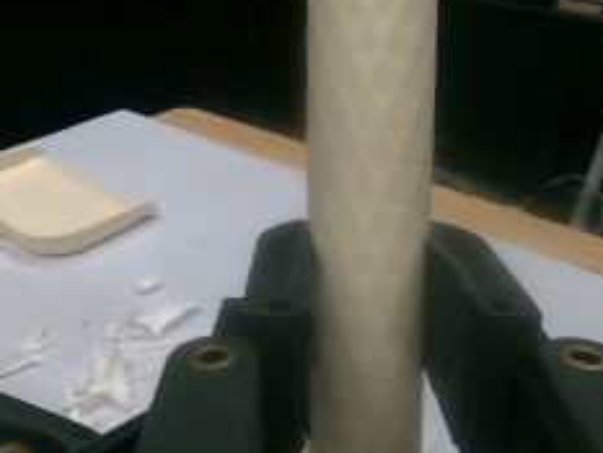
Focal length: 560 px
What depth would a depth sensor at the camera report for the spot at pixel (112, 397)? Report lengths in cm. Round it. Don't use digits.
Thirty-one centimetres

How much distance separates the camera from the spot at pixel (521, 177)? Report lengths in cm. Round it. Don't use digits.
One hundred eighty-one centimetres

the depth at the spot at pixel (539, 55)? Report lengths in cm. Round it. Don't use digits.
One hundred sixty-six centimetres

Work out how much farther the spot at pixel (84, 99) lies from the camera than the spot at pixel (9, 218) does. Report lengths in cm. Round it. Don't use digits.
Seventy-four centimetres

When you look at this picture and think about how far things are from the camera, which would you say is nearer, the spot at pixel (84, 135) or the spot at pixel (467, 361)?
The spot at pixel (467, 361)

